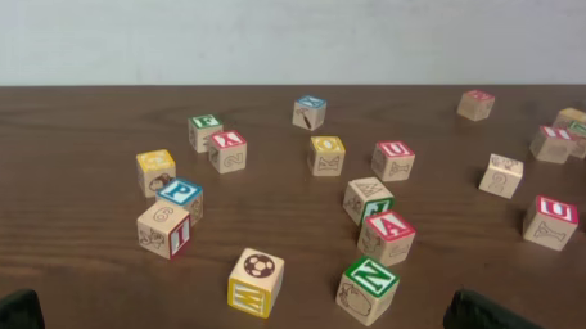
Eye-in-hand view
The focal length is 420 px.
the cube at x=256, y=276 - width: 3.4 centimetres.
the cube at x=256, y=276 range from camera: 27.6 centimetres.
